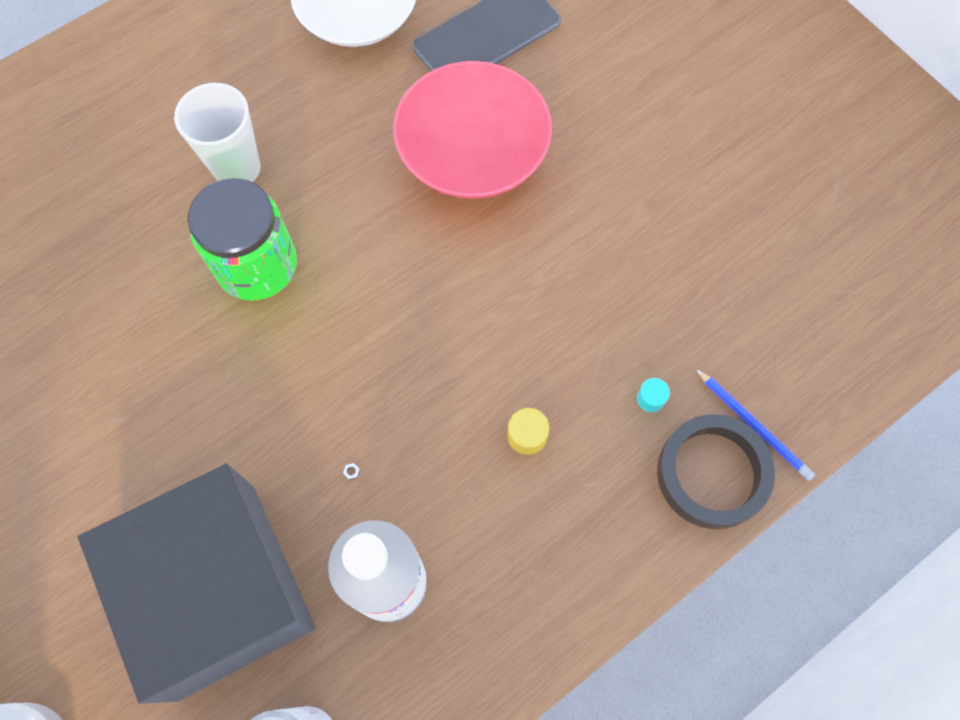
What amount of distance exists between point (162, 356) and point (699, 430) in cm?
51.1

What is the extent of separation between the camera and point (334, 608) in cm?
77.9

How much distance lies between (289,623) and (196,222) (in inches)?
14.03

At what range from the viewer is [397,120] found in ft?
2.94

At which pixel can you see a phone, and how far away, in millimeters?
(486, 32), 979 millimeters

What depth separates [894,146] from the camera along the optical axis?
3.078ft

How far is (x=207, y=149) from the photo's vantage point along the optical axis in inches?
33.02

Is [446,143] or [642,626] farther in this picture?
[446,143]

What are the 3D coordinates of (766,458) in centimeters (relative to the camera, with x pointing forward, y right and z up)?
(80.0, 25.6, -8.8)

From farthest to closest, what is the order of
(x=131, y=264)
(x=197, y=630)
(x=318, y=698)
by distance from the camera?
(x=131, y=264)
(x=318, y=698)
(x=197, y=630)

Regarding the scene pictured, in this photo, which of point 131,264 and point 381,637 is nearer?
point 381,637

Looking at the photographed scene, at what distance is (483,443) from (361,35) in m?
0.48

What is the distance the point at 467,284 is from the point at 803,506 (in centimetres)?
86.5

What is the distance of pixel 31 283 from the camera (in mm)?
885

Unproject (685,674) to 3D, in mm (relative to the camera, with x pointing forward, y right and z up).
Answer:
(1387, 319, -488)

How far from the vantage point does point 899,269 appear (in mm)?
890

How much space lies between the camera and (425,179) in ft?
2.93

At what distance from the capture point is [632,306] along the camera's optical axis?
876mm

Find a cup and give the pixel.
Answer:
(217, 122)
